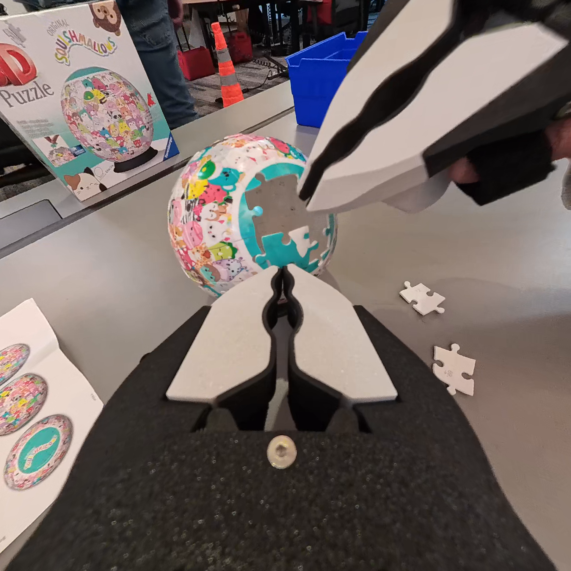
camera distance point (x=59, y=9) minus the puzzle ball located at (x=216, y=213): 14.9 centimetres
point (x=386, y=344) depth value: 7.8 centimetres
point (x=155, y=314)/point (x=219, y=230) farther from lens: point (x=155, y=314)
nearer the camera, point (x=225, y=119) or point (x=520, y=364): point (x=520, y=364)
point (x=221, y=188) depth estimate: 13.3 centimetres
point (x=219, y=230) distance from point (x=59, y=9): 40.1 centimetres
